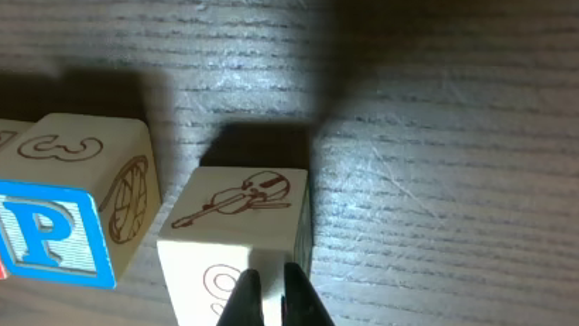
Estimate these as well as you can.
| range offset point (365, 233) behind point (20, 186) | 0.032 metres |
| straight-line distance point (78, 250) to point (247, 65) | 0.057 metres |
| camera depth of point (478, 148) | 0.108 metres |
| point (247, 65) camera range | 0.105 metres |
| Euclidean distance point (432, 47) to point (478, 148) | 0.027 metres |
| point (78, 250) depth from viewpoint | 0.103 metres |
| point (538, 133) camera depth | 0.104 metres |
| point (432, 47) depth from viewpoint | 0.097 metres |
